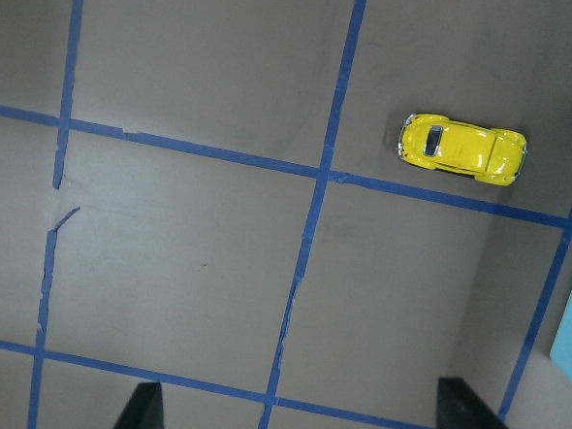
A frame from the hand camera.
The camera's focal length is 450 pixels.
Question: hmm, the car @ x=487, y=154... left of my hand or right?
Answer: Right

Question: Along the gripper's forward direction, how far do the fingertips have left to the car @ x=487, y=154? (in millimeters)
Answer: ~229 mm

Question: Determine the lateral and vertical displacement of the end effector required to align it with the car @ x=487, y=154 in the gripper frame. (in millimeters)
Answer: 176 mm to the right, then 99 mm up

